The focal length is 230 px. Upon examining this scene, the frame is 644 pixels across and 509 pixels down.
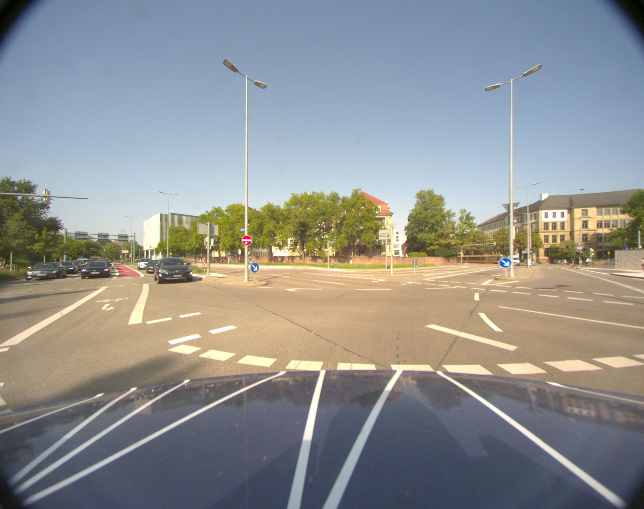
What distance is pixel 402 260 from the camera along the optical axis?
185 feet

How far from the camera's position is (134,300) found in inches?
372

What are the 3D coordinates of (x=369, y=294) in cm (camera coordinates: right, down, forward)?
(190, 154, 936)

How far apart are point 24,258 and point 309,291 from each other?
71346mm

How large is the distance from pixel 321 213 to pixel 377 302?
53.5 m

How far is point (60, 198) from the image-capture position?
1424 centimetres

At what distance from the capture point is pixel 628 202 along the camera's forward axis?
62381 mm

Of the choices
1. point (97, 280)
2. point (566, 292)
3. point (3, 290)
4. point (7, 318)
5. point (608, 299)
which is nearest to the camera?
point (7, 318)

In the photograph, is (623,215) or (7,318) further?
(623,215)

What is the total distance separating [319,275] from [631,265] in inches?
1768

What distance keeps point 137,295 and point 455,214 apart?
237ft

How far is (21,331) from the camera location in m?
5.54

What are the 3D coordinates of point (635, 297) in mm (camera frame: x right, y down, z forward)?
(11288, 1461, 8173)

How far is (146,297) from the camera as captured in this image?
10.2 m

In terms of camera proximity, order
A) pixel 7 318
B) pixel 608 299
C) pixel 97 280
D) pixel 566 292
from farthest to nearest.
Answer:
pixel 97 280, pixel 566 292, pixel 608 299, pixel 7 318

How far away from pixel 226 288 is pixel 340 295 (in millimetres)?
6570

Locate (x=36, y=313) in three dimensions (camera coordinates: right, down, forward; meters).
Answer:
(-9.57, 1.87, 7.54)

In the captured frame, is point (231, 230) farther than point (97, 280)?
Yes

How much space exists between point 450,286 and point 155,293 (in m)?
14.7

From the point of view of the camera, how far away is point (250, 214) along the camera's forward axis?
59.7 meters

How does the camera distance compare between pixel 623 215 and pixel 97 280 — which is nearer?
pixel 97 280

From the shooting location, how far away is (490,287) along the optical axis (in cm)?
1077

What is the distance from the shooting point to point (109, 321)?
631cm
